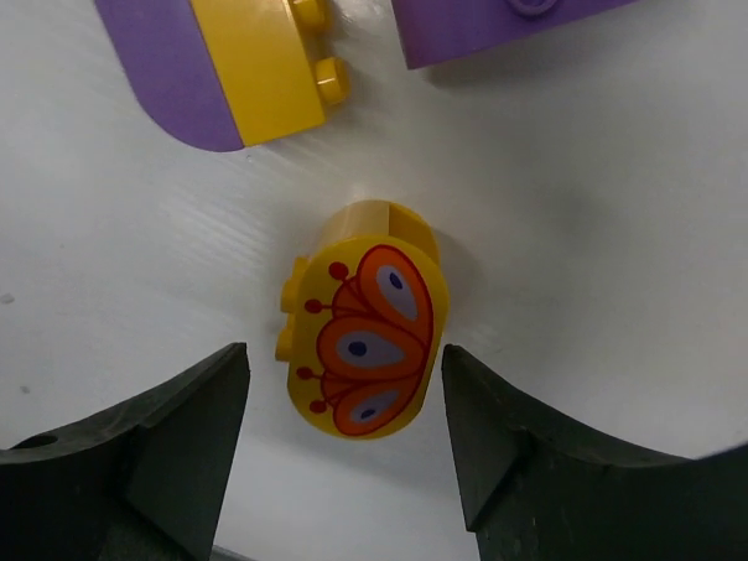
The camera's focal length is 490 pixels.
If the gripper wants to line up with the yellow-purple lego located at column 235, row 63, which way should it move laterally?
Left

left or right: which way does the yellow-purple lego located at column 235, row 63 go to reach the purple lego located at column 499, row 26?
Right

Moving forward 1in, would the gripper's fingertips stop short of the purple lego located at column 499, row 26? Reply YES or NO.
NO

